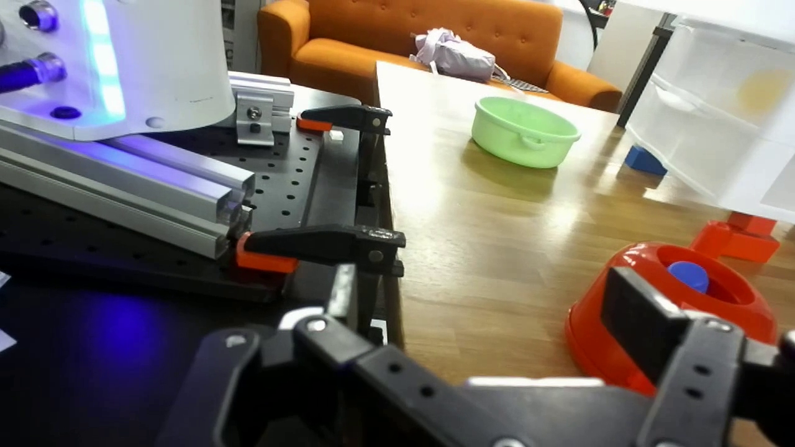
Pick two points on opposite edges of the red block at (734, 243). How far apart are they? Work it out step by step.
True size ≈ 3.5 cm
Endpoints: (731, 257), (740, 227)
Size in the image = √((740 − 731)² + (257 − 227)²) = 31 px
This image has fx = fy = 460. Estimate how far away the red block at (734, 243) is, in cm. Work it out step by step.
Distance = focal length × true size ÷ size in the image = 460 × 3.5 ÷ 31 = 51.9 cm
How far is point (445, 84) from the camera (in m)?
0.931
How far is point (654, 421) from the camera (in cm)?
7.5
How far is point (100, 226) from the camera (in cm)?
28.6
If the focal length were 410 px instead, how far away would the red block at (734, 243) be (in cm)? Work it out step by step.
Distance = focal length × true size ÷ size in the image = 410 × 3.5 ÷ 31 = 46.3 cm
